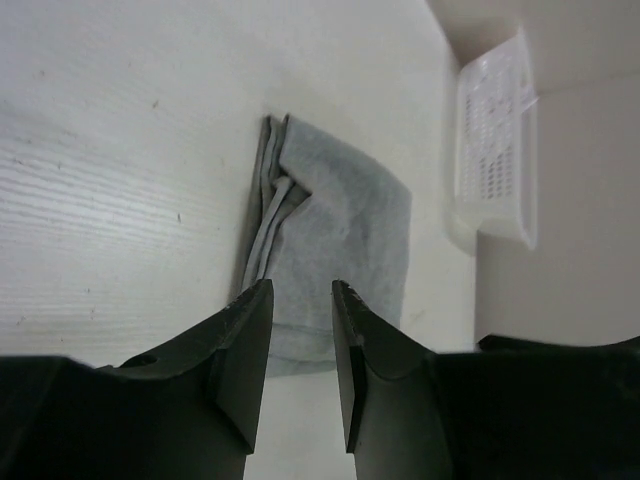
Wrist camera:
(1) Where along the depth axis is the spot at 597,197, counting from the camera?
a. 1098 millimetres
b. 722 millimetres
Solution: b
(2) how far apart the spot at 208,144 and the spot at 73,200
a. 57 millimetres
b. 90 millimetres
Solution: b
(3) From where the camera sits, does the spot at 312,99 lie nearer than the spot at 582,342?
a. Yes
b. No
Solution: a
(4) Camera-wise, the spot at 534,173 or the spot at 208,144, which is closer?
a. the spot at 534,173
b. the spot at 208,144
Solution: b
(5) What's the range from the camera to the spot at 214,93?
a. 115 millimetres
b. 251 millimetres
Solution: b
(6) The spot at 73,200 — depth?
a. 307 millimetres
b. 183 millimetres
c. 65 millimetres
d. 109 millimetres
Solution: b
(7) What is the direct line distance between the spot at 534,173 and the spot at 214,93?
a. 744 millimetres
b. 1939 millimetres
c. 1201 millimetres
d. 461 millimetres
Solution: a
